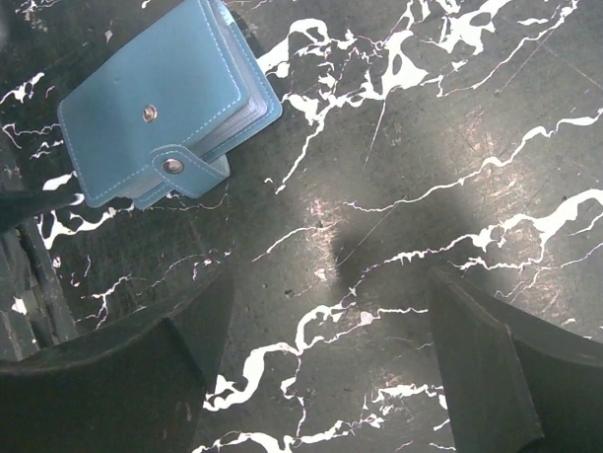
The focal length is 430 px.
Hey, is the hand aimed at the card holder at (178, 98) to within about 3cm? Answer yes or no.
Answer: No.
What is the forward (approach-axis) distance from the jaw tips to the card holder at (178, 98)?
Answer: 92mm.
